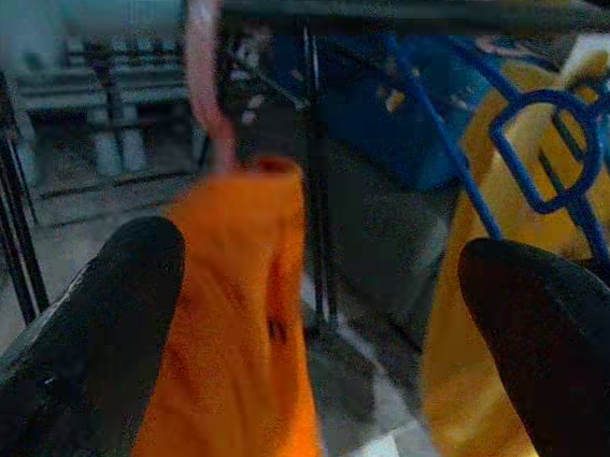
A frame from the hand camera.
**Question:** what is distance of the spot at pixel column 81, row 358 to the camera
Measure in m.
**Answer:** 0.058 meters

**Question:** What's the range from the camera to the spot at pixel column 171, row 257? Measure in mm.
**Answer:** 92 millimeters

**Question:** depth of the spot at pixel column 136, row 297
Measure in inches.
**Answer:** 2.9 inches

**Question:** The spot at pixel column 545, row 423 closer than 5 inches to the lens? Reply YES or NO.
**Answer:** YES

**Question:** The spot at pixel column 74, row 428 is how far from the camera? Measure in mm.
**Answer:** 57 millimeters

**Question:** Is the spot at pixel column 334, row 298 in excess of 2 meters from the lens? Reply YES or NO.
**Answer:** NO

